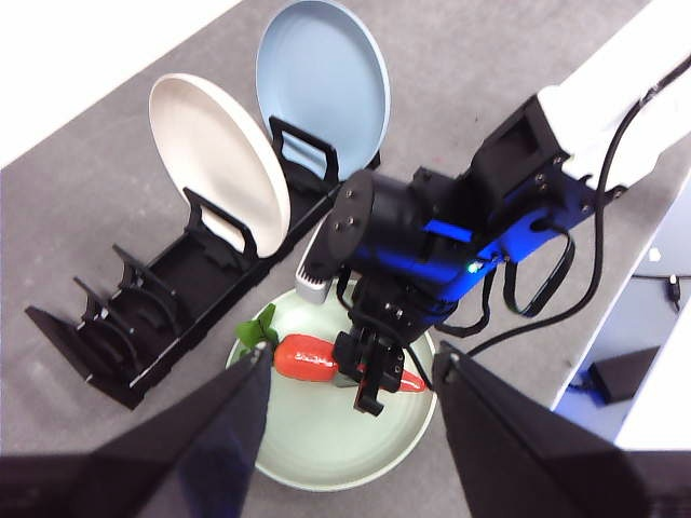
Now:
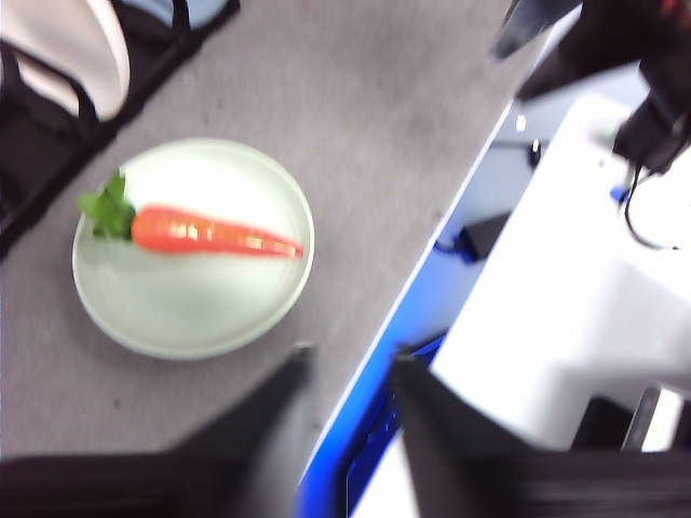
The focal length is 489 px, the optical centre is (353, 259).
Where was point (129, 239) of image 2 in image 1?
[271, 365]
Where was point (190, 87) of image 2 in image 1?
hidden
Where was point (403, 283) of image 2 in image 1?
hidden
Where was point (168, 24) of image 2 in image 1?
[322, 178]
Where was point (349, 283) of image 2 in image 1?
hidden
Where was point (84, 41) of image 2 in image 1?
[257, 198]
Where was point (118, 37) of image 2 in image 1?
[284, 193]
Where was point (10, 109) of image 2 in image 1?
[189, 246]
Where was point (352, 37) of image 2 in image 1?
hidden
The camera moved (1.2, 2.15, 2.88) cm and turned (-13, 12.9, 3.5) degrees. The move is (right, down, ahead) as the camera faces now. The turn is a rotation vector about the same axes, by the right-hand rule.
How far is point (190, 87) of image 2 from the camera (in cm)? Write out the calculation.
Match in image 1: hidden, so can't triangulate
Depth ≈ 50.5 cm
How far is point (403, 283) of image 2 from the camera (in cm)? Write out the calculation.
Match in image 1: hidden, so can't triangulate
Depth ≈ 44.0 cm
